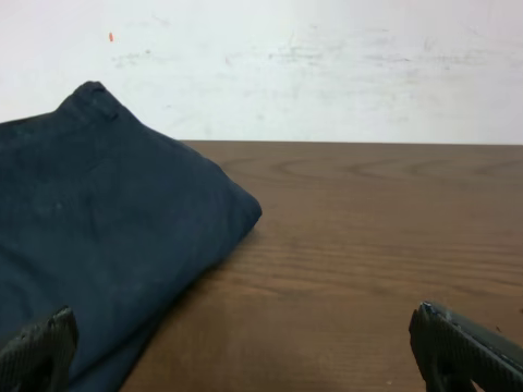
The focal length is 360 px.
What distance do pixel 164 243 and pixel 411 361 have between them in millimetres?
204

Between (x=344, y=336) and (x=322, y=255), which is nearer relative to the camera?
(x=344, y=336)

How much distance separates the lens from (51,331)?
0.262ft

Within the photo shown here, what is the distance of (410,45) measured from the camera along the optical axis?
54.2cm

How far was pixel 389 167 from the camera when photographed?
0.544 metres

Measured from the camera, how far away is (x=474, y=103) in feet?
1.942

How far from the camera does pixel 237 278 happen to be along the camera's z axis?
33.2 centimetres

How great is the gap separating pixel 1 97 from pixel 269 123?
442mm

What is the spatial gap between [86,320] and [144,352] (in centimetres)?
7.1

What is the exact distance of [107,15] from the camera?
1.653 feet

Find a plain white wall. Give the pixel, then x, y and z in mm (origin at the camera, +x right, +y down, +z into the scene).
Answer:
(385, 65), at (193, -202, 556)

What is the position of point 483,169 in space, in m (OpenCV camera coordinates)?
(0.335, -0.041, 0.548)

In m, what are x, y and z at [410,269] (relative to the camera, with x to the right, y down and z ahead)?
(0.146, 0.072, 0.355)

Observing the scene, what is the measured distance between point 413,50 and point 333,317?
441 mm

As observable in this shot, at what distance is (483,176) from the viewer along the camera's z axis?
0.527 m

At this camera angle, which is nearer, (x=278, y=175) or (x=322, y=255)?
(x=322, y=255)

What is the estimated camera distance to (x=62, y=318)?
0.279 ft

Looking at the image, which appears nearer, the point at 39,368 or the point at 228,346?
the point at 39,368
